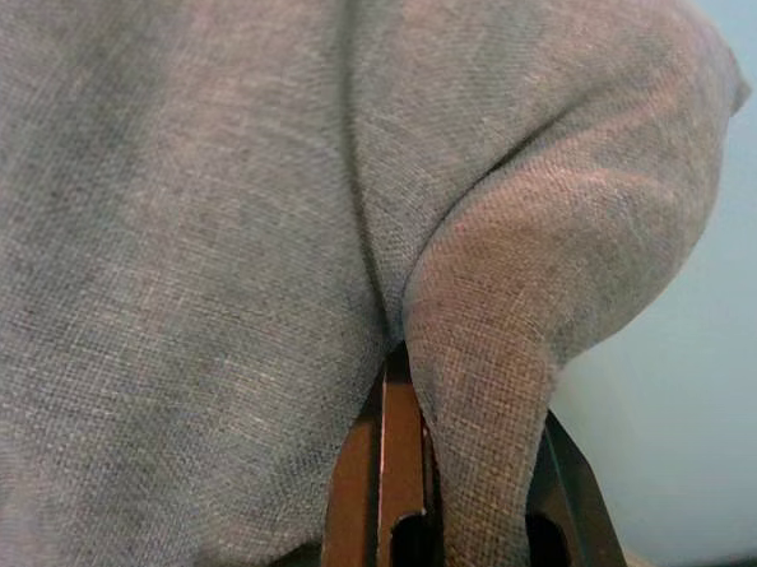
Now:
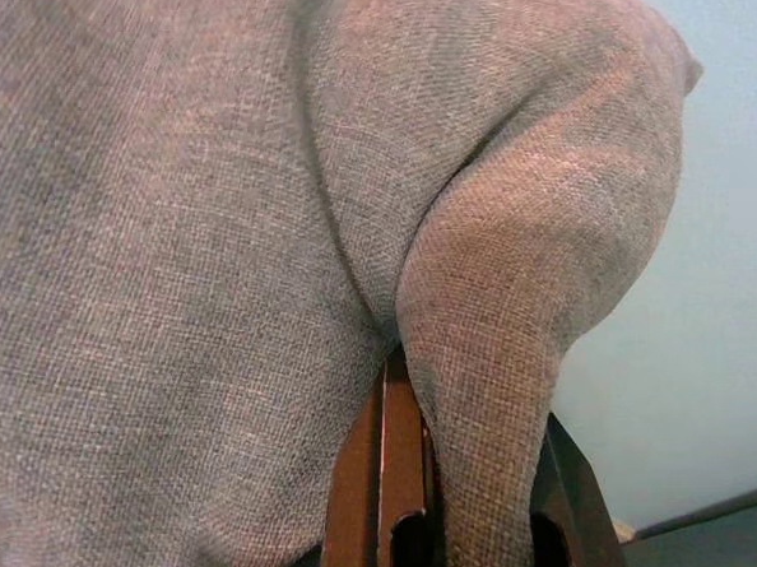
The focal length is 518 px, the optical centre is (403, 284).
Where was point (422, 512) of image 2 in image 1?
on the gripper
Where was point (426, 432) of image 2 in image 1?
on the gripper
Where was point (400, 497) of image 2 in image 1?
on the gripper
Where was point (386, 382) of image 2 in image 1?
on the gripper
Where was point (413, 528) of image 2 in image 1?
on the gripper
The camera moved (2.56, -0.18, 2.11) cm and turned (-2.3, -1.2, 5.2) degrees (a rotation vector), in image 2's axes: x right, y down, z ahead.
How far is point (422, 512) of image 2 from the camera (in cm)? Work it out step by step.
Match in image 1: it moves with the camera, so can't triangulate
Depth ≈ 6.2 cm
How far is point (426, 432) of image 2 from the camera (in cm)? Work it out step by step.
Match in image 1: it moves with the camera, so can't triangulate
Depth ≈ 7.0 cm
